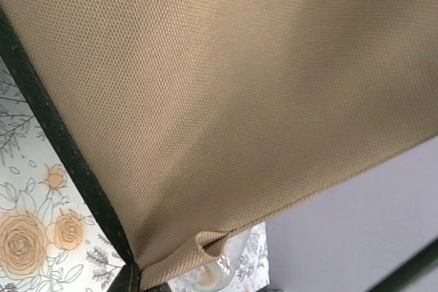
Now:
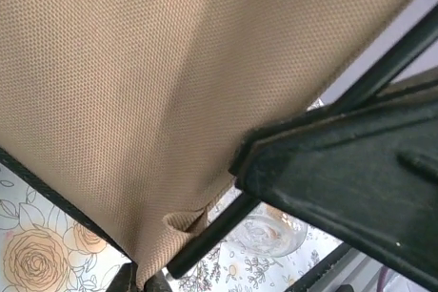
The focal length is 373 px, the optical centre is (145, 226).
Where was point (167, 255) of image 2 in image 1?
moved
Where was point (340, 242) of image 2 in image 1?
out of view
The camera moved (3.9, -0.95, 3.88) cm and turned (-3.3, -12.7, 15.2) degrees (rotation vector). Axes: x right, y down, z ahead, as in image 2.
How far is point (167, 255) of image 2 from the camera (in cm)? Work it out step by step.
Match in image 1: it moved, so can't triangulate
Depth by eye ≈ 12.5 cm
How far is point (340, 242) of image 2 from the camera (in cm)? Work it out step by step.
Match in image 1: out of view, so can't triangulate
Depth by eye ≈ 46.4 cm
